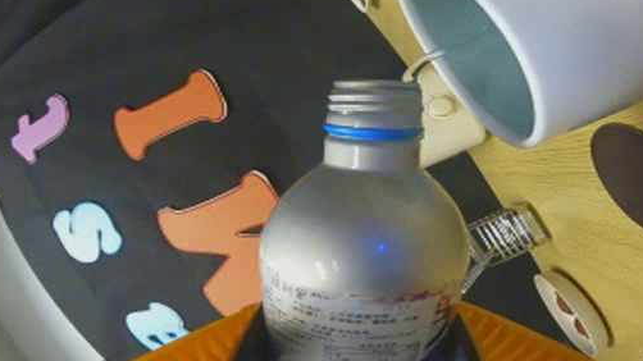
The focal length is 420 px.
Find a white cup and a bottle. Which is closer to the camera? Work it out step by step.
White cup: at (584, 3), depth: about 7.8 cm
Bottle: at (363, 250), depth: about 9.9 cm
Comparison: 7.8 < 9.9
Answer: white cup
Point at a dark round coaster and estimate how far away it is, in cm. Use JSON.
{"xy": [635, 167], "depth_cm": 20.3}
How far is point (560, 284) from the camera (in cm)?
46.1
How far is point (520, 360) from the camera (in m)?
0.093
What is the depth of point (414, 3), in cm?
14.1
